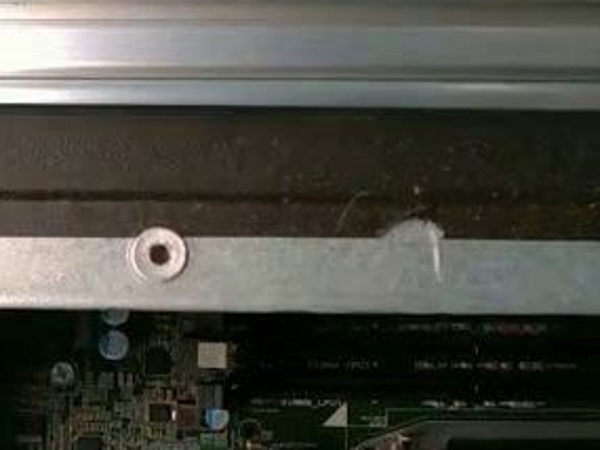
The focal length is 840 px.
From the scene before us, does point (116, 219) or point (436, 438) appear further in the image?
point (436, 438)

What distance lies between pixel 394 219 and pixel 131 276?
0.080 ft

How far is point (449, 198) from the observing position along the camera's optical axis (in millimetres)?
75

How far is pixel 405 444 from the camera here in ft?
0.730

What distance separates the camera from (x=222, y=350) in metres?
0.206

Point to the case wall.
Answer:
[260, 263]

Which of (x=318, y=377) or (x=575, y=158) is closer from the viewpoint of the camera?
(x=575, y=158)

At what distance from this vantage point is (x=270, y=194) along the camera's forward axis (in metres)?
0.075

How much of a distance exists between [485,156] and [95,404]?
0.575 feet

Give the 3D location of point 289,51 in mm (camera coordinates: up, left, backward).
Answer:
(52, 3, -245)

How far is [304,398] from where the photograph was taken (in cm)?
22.4

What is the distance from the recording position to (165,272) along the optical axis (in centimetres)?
7.5

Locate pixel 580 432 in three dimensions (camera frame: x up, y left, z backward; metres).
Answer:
(-0.055, -0.074, -0.223)

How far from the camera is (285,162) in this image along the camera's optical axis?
0.244ft

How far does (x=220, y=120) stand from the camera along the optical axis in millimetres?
74
